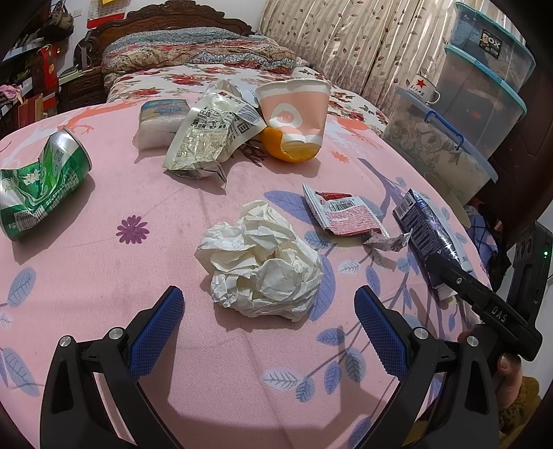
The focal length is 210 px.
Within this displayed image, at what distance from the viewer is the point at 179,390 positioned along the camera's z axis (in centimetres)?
8.2

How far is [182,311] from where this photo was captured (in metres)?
0.107

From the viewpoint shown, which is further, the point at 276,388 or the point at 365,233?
the point at 365,233

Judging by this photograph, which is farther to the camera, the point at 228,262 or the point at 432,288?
the point at 432,288

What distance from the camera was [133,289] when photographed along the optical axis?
107 millimetres

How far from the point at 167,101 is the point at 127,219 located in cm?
18.1

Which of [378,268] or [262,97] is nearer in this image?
[378,268]

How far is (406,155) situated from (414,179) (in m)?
0.320

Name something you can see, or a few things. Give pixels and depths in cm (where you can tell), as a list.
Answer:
- orange peel (287, 152): 21.7 cm
- pink tablecloth (104, 276): 10.3 cm
- crumpled white paper ball (263, 263): 10.9 cm
- crushed green can (38, 190)
- bed (194, 66): 90.0 cm
- white tissue pack (159, 121): 17.3 cm

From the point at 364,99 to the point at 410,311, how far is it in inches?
61.61

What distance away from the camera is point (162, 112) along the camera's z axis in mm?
186

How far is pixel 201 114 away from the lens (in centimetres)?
18.1

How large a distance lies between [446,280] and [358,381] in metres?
0.112

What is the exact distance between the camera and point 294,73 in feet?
4.053

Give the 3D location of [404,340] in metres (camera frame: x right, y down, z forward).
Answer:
(0.052, 0.042, 0.062)

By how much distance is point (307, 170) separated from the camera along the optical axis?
0.248 metres

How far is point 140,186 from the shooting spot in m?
0.157

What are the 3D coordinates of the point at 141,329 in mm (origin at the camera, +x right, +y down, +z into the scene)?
(-52, 40, 68)
